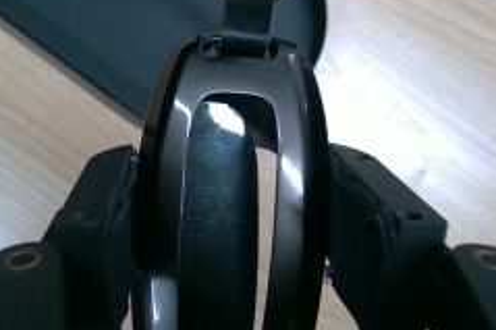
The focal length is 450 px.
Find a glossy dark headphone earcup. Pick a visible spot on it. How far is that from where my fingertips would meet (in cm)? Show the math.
Where the fingertips would meet: pixel (223, 179), depth: about 11.2 cm
Glossy dark headphone earcup: pixel (221, 200), depth: about 9.1 cm
Forward = object depth - fingertip depth = 9.1 - 11.2 = -2.1 cm
Right of the fingertips: about -0.2 cm
Down from the fingertips: about 0.3 cm
Total distance = sqrt(forward^2 + right^2 + down^2) = sqrt((-2.1)^2 + (-0.2)^2 + 0.3^2) = 2.1 cm
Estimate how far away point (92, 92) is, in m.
0.322
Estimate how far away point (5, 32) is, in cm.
32.3
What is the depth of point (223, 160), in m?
0.091
